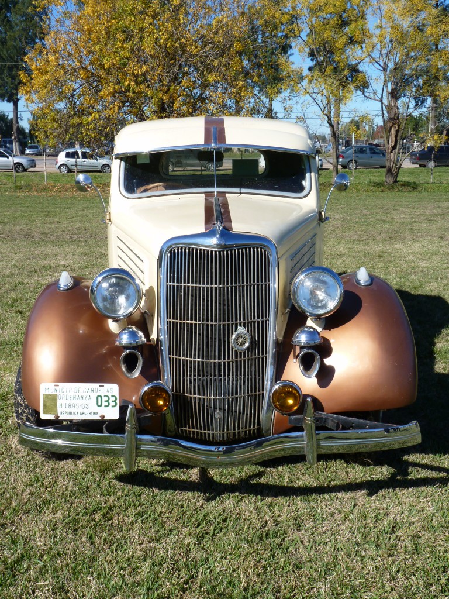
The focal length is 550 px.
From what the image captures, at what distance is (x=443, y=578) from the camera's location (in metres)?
2.50

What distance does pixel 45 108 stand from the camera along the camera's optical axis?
1948 centimetres

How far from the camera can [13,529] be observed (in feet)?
9.25

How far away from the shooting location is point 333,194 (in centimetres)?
1906

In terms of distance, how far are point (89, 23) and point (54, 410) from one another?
18335 millimetres

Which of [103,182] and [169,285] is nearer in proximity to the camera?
[169,285]

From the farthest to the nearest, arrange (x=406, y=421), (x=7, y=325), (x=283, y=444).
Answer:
(x=7, y=325), (x=406, y=421), (x=283, y=444)

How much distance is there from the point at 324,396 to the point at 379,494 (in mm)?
725

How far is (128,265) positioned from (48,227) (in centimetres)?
913

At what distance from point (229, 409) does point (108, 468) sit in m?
0.96

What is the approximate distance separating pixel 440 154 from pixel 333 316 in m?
33.4

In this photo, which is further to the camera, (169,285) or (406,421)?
(406,421)

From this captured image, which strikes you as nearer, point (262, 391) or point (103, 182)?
point (262, 391)

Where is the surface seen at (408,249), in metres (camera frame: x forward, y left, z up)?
(9.48, -3.18, 0.86)

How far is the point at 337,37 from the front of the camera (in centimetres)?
2008

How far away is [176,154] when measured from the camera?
4.18 m

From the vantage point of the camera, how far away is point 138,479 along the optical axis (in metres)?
3.28

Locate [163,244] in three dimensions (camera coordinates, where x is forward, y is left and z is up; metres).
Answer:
(2.96, 0.33, 0.30)

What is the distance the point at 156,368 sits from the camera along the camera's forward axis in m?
3.03

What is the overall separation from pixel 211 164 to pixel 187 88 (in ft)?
52.5

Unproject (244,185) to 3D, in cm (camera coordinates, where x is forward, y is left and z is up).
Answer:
(410, -15, 85)

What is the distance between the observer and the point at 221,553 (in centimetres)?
269

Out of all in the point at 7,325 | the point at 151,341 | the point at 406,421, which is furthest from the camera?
the point at 7,325
